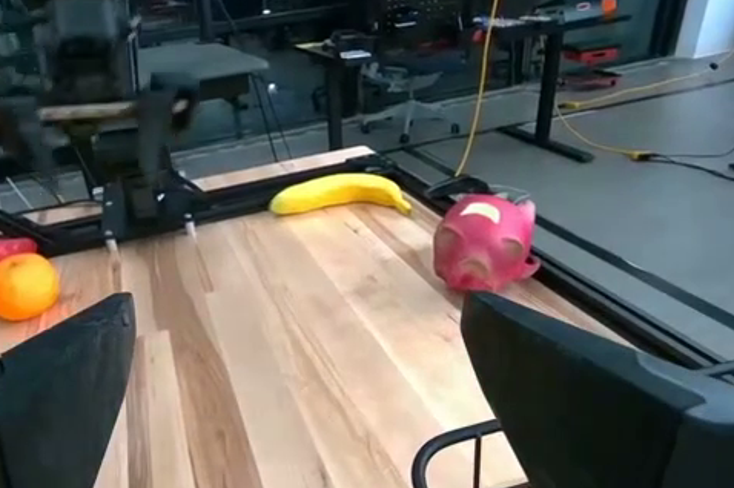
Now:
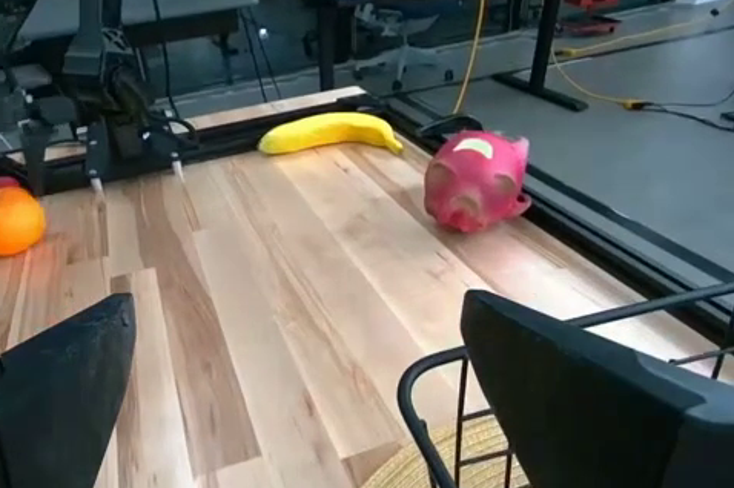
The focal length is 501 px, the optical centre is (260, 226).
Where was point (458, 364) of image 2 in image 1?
[473, 439]
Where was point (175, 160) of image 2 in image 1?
[189, 221]
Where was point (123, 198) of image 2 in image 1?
[137, 259]
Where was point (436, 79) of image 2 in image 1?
[443, 131]
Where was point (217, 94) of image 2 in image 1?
[227, 148]
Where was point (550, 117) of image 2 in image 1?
[557, 168]
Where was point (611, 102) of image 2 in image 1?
[617, 153]
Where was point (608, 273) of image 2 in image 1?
[622, 338]
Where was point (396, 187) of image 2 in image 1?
[406, 248]
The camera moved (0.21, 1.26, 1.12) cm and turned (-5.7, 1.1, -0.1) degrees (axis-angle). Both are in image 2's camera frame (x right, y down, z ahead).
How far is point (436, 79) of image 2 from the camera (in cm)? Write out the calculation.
Match in image 1: (443, 131)
Lens distortion: small
Without the rotation = (443, 131) rotated by (5.7, -1.1, 0.1) degrees = (437, 79)
Disparity in x = 437 - 436 = 1 px, too small to triangulate
Depth ≈ 345.8 cm
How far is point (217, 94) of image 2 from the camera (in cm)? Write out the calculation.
Match in image 1: (227, 148)
Lens distortion: small
Without the rotation = (227, 148) rotated by (5.7, -1.1, 0.1) degrees = (217, 96)
Disparity in y = 96 - 94 = 2 px, too small to triangulate
Depth ≈ 342.1 cm
